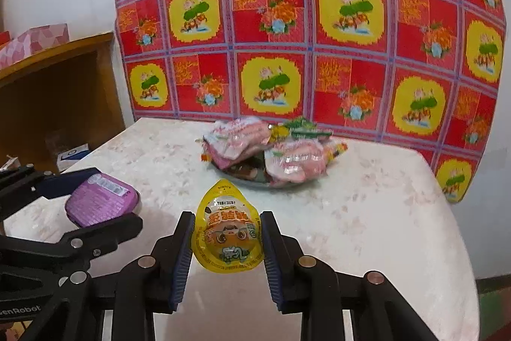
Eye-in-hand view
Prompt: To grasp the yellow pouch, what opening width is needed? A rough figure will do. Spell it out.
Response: three centimetres

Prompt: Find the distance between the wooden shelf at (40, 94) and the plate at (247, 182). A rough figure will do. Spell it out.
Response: seventy-nine centimetres

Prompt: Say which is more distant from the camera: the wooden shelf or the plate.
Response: the wooden shelf

